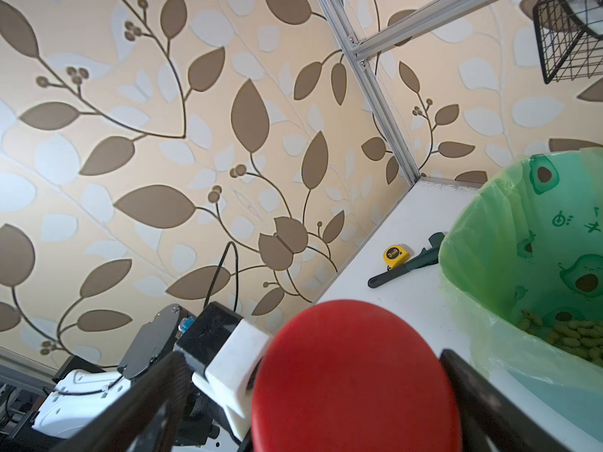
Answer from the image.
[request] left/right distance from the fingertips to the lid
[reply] right 1.4 centimetres
